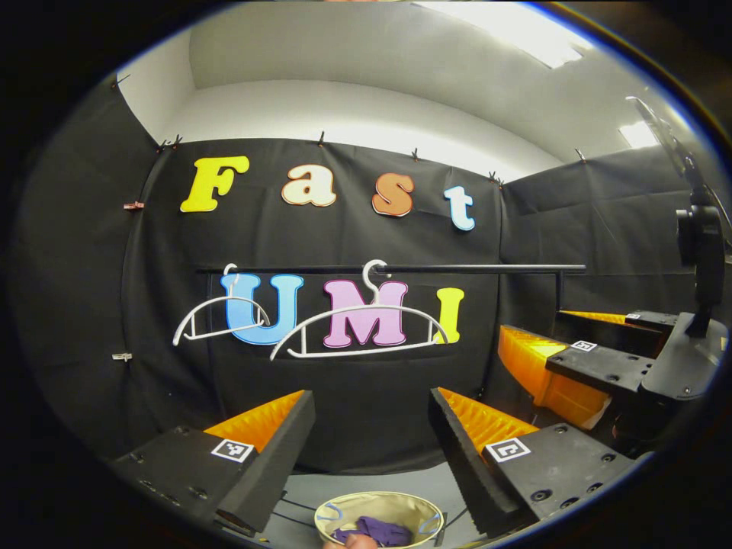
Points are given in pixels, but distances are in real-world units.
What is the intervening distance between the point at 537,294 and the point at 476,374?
20.87 inches

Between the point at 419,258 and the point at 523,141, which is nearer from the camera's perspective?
the point at 419,258

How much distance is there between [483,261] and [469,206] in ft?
1.100

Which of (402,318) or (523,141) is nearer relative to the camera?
(402,318)

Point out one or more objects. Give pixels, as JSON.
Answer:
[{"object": "black metal rail", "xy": [479, 268]}, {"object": "round beige fabric laundry hamper", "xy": [341, 509]}]

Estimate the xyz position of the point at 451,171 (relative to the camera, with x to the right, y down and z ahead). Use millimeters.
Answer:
(467, -642, 1173)

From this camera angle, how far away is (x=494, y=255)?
1.133 metres

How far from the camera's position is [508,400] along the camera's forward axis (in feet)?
3.104

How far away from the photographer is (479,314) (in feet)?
3.445

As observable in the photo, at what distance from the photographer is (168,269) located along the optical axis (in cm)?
75.1

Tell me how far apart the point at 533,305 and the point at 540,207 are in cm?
56.5

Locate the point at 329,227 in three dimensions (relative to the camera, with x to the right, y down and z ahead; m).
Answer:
(-0.147, -0.216, 0.965)

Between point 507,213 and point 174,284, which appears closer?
point 174,284

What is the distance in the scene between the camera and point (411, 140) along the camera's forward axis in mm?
1330

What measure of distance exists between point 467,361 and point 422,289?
18.15 inches

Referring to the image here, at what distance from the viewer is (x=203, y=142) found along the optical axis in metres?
0.821

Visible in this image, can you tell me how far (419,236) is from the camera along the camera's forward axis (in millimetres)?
1060

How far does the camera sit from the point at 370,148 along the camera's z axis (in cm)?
109.1
